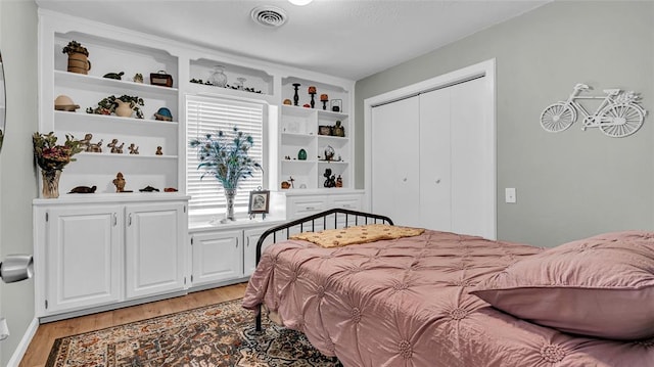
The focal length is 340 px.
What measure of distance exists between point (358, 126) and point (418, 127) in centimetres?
106

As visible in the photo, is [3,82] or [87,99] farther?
[87,99]

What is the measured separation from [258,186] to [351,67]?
1.88m

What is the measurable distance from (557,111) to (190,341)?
3182 mm

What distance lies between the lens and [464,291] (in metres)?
1.25

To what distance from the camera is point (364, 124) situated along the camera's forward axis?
14.9 feet

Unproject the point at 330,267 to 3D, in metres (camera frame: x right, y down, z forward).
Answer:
(0.02, 0.42, 1.70)

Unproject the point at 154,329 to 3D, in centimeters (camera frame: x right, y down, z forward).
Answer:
(-127, 108, 248)

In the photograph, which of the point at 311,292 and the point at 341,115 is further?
the point at 341,115

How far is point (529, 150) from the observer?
2779mm

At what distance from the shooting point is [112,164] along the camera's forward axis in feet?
10.9

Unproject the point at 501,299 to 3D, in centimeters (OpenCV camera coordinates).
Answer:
(55, 36, 105)

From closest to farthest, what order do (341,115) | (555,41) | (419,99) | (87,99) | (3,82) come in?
(3,82), (555,41), (87,99), (419,99), (341,115)

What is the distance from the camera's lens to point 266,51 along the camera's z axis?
3635 mm

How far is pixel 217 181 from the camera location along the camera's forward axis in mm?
3938

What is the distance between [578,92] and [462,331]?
7.55 ft

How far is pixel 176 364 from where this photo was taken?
2006 mm

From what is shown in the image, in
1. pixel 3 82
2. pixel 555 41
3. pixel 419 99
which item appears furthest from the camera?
pixel 419 99

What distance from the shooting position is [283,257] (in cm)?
204

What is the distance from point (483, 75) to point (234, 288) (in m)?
3.22

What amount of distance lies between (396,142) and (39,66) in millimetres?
3524

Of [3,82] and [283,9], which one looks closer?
[3,82]

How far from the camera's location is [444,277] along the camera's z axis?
145cm
